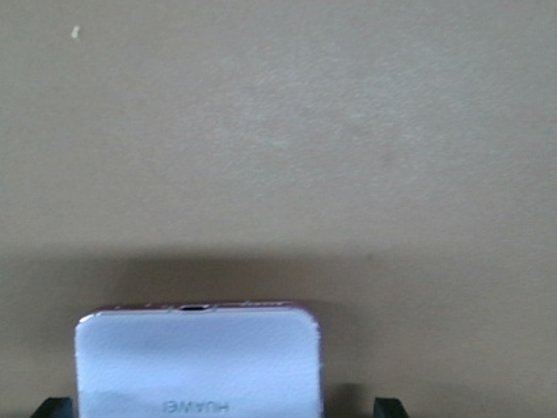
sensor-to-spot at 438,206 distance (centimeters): 16.5
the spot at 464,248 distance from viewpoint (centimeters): 16.6
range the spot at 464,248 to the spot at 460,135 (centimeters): 3.6
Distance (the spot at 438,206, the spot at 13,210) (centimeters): 13.8
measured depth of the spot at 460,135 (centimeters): 16.5
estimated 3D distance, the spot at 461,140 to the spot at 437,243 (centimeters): 3.4
